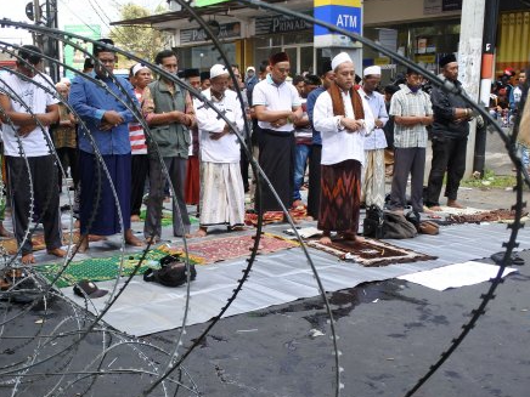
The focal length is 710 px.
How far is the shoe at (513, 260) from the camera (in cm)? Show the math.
Edge pixels: (489, 257), (524, 260)
Physical span across the view: about 33.1 cm
Apparent span = sqrt((524 - 489)^2 + (260 - 257)^2) = 35 px
Distance from the camera = focal length * physical span / apparent span = 710 * 33.1 / 35 = 671.5 cm
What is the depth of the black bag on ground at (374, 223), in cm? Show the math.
Edge pixels: (374, 204), (372, 238)
Physical span across the view: about 37.0 cm
Apparent span = sqrt((374 - 372)^2 + (238 - 204)^2) = 34 px
Distance from the camera = focal length * physical span / apparent span = 710 * 37.0 / 34 = 772.6 cm
